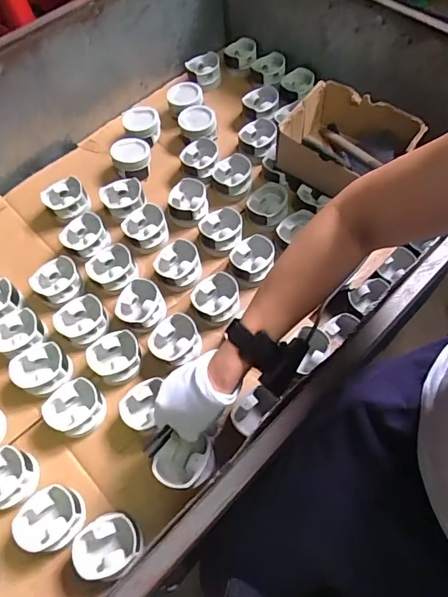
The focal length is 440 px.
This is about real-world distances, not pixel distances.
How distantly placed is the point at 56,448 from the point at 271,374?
0.357 metres

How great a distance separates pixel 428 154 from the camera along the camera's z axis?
1.101 ft

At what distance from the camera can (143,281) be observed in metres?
0.714

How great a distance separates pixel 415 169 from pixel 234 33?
78.3cm

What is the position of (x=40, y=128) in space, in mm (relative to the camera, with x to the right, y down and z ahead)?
(-363, -339, 878)

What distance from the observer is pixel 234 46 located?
97.4cm

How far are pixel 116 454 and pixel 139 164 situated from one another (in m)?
0.521

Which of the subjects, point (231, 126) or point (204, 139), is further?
point (231, 126)

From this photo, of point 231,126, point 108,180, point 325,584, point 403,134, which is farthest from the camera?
point 231,126

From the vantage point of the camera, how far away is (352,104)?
77.0 cm

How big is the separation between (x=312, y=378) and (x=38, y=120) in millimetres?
760

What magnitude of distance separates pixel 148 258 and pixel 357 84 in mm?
525

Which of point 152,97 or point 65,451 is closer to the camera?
point 65,451

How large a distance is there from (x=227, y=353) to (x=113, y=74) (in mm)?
723

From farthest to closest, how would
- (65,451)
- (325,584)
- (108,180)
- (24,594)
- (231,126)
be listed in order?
1. (231,126)
2. (108,180)
3. (65,451)
4. (24,594)
5. (325,584)

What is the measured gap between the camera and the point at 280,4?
858 millimetres

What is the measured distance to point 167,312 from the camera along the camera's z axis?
743 mm

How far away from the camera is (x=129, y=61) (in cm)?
92.3

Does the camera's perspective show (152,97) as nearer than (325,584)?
No

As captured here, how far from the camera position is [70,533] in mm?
568

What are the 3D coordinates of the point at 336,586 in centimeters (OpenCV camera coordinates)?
(10.8, 27.6, 42.2)

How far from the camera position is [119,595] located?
0.360 metres

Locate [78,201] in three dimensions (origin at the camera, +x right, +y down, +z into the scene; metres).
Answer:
(-0.267, -0.179, 0.814)
